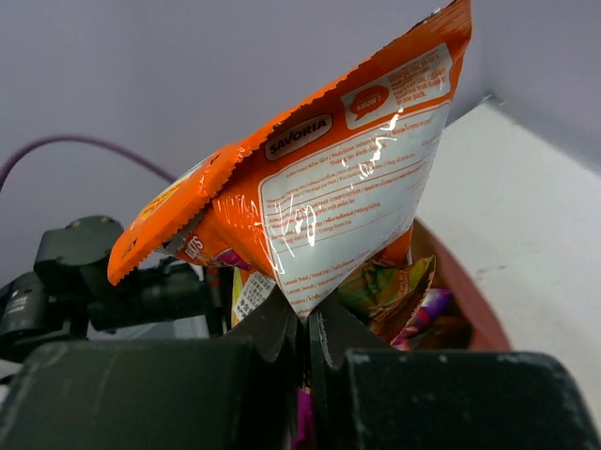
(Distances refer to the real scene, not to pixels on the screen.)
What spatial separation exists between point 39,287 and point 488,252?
0.584 metres

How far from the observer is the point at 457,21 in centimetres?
9.9

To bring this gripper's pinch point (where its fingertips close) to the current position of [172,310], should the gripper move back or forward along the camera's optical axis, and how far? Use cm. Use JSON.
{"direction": "forward", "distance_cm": 20.3}

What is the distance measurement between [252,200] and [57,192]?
63.0 cm

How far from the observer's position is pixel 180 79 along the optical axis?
0.550 metres

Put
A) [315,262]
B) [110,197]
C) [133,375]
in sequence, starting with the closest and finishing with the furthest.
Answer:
[133,375], [315,262], [110,197]

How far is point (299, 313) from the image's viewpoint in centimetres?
9.9

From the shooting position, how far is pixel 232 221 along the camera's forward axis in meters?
0.112

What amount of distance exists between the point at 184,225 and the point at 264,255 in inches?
1.43

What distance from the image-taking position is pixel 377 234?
0.343 feet

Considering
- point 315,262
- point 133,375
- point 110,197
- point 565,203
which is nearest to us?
point 133,375

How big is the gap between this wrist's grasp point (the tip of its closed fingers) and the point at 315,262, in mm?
49

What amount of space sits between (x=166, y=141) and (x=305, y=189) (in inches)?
22.37

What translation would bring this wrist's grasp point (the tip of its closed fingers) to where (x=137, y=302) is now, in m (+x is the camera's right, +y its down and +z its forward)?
(-0.158, 0.049, 0.194)

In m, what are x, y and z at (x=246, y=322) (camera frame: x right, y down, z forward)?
(-0.015, 0.022, 0.089)

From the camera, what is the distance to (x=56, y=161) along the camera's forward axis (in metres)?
0.565

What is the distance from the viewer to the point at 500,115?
0.706m

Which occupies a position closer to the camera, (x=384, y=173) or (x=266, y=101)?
(x=384, y=173)

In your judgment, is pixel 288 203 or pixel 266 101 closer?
pixel 288 203

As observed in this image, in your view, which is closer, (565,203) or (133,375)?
(133,375)

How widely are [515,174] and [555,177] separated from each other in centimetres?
5.9

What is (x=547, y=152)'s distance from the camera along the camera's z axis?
24.50 inches

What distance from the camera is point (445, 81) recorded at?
0.103m

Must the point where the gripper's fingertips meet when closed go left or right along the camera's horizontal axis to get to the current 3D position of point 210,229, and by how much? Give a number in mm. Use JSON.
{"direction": "left", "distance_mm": 31}

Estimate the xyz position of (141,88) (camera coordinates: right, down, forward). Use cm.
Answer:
(-24.5, -20.9, 53.7)

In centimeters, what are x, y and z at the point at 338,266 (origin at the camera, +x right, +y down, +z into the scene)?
(0.8, 1.0, 10.2)

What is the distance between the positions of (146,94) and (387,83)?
53.7 cm
